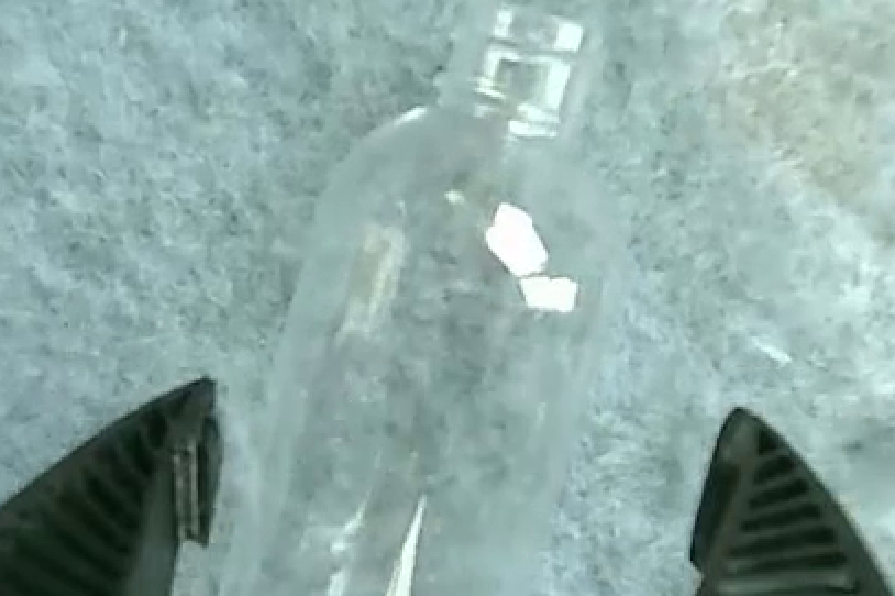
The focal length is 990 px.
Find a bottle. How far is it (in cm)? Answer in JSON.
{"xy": [438, 348], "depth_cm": 15.5}
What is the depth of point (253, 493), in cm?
16.1
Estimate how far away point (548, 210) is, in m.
0.149
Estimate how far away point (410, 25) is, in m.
0.141
